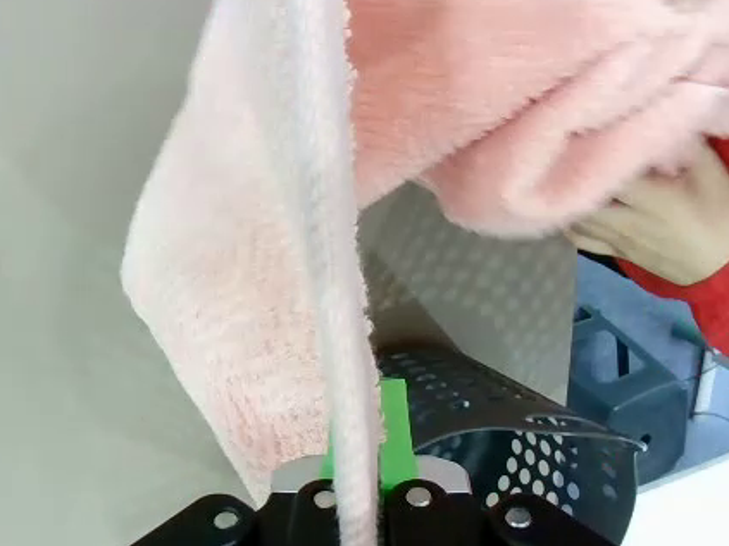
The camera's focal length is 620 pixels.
[request] What distance is there between the surface at (586, 469) and the surface at (452, 412)?
[reply] 179 mm
[request] Of the two, the surface at (452, 412) and the surface at (64, 446), which is closest to the camera?
[reply] The surface at (452, 412)
[request] Tell me whether the surface at (498, 343) is closer to the camera than the surface at (64, 250). True or false?
[reply] False
